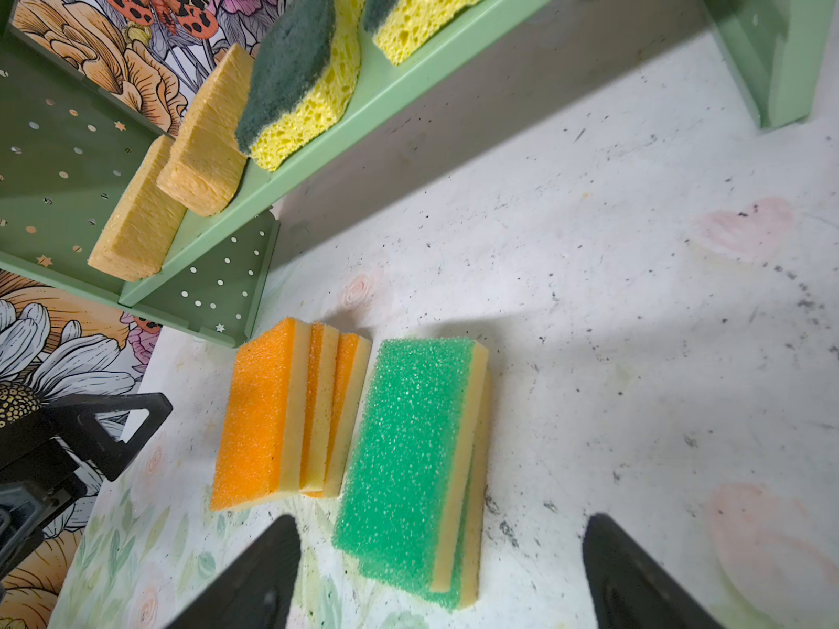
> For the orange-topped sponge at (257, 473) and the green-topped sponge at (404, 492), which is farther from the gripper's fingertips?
The orange-topped sponge
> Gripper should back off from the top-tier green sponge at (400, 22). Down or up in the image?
Down
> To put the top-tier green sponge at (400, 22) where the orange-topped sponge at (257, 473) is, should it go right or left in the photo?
Left
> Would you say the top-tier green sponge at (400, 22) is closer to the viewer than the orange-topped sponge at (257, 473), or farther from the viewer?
Closer
